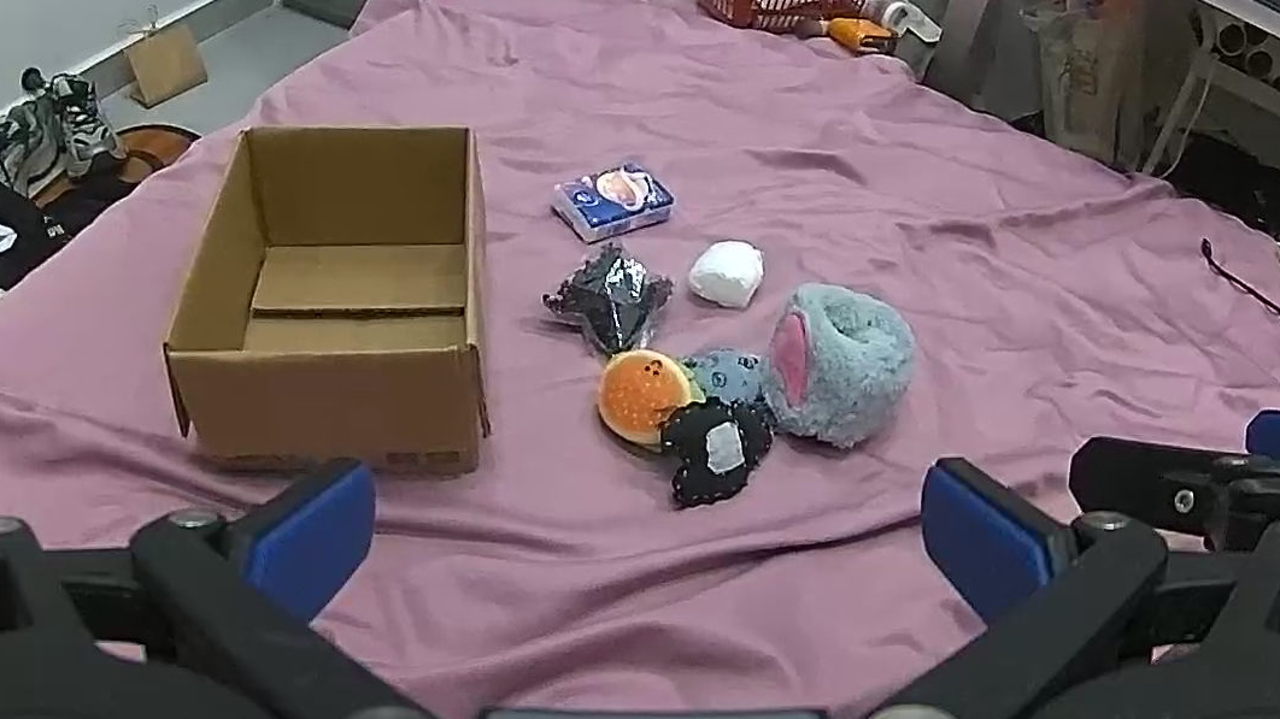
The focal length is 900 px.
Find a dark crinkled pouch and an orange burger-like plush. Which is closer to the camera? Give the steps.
Dark crinkled pouch: at (608, 296), depth ≈ 52.9 cm
Orange burger-like plush: at (644, 398), depth ≈ 46.4 cm
Comparison: 46.4 < 52.9
Closer: orange burger-like plush
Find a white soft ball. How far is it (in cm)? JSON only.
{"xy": [728, 273], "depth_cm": 55.3}
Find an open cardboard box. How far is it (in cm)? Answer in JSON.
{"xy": [334, 319], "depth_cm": 52.7}
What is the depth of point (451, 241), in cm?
58.8
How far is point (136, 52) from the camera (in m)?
1.422
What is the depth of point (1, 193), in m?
0.983
